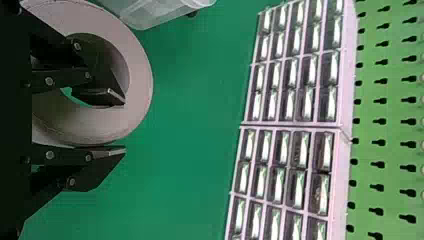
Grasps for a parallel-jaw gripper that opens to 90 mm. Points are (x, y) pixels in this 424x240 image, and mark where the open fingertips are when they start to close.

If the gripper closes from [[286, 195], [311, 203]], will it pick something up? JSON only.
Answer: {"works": true}

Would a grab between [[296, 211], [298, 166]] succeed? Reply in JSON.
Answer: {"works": false, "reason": "blocked"}

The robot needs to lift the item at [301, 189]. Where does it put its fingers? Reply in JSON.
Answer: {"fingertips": [[291, 186], [309, 189]]}

